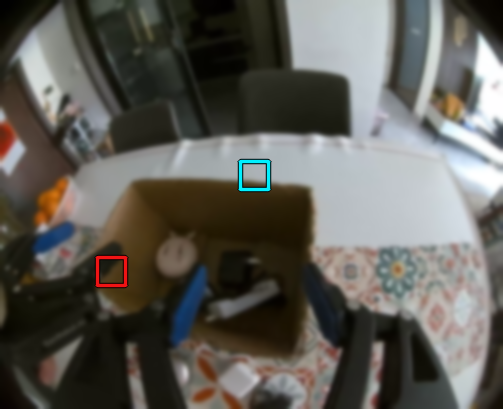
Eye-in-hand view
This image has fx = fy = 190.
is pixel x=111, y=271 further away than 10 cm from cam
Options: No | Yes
Yes
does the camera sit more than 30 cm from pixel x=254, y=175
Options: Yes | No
Yes
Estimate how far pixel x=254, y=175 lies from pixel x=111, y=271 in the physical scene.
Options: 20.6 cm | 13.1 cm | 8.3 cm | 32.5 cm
32.5 cm
